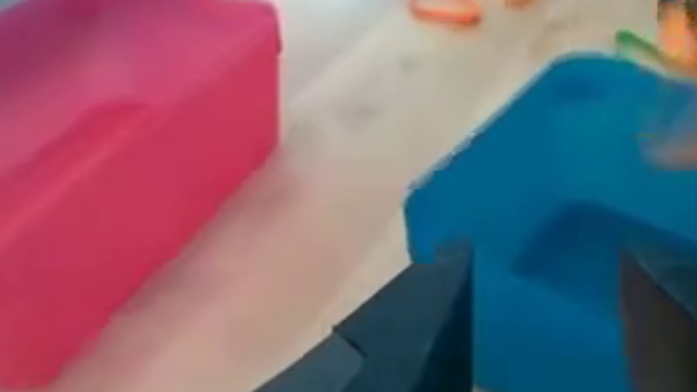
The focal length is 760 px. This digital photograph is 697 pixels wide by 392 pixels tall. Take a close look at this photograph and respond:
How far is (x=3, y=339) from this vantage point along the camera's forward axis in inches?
10.23

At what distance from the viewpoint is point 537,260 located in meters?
0.296

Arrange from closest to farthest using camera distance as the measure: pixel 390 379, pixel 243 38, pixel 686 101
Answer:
pixel 390 379 < pixel 686 101 < pixel 243 38

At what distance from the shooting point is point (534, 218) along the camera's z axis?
303mm

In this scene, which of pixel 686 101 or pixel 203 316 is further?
pixel 203 316

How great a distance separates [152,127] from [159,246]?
5.3 centimetres

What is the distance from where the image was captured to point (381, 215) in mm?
330

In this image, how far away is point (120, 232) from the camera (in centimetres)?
28.6

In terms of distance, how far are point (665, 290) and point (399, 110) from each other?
1.039 ft

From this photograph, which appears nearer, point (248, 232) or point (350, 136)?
point (248, 232)

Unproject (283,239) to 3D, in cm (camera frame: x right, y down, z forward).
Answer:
(-2.5, 1.7, 32.5)

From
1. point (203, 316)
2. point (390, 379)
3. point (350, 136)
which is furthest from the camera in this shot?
point (350, 136)

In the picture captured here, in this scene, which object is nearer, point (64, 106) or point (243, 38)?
point (243, 38)

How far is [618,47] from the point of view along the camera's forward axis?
0.419 metres

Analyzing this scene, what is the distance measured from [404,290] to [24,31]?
0.342 metres

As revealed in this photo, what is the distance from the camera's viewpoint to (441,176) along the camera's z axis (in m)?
0.243

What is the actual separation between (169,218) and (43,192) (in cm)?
8.9

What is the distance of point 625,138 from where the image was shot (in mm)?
289

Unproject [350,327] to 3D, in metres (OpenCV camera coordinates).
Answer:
(0.001, 0.013, 0.078)

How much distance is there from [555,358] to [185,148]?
0.543 ft

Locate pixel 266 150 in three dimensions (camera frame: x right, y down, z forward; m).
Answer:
(-0.037, -0.022, 0.368)

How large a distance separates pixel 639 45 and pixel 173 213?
10.83 inches

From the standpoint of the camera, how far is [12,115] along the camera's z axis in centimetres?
38.1
